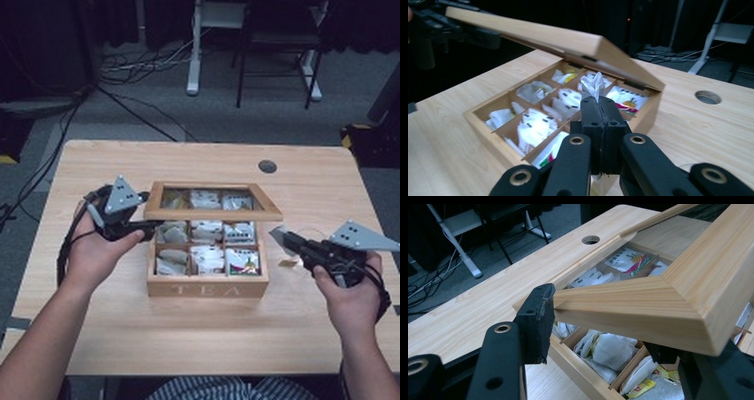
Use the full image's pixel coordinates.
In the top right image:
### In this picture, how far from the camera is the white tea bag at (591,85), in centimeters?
Approximately 11.5 cm

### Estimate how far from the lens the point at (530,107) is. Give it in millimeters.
Approximately 276 mm

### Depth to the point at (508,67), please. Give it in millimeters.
Approximately 555 mm

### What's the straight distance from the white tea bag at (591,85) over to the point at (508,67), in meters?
Approximately 0.505 m

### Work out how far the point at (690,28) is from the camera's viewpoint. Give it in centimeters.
Approximately 183.4 cm

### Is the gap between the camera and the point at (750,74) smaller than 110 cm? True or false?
False

